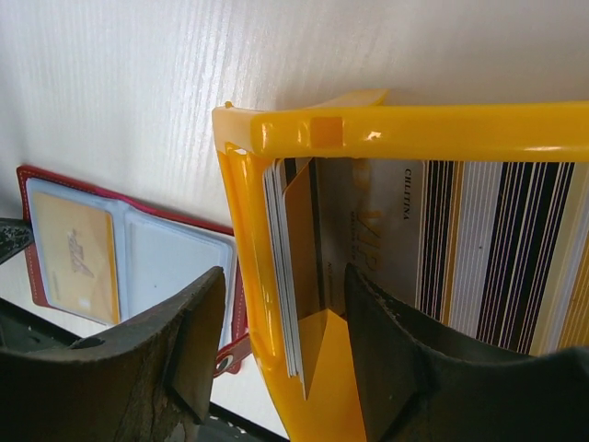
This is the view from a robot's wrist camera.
Estimate how much forward motion is left before the fingertips draw even with the gold card at (75, 239). Use centimeters. Number only.

5.7

What is the lateral distance, with direction, from the gripper tips to the yellow plastic bin at (348, 126) in centimeters? Number only. Count right as positive.

1.5

Measure the sideways offset of the gold card at (75, 239) from the jaws. Use centimeters. Number only. Count right as positive.

-13.4

